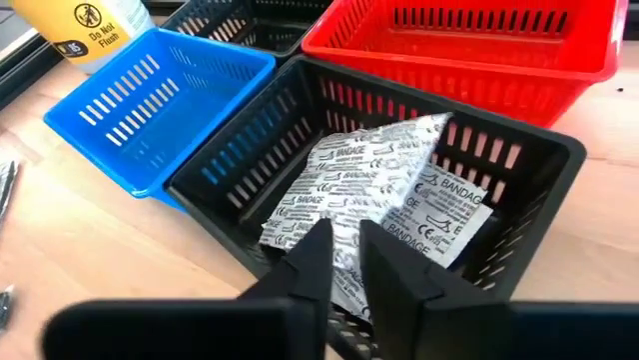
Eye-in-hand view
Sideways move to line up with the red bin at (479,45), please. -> From here, 106 mm to the right.
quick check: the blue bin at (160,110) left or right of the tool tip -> The answer is left.
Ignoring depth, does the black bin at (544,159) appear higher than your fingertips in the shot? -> Yes.
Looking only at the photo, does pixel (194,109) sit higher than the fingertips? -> Yes.
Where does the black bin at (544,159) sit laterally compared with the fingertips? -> I'd say 79 mm to the right.
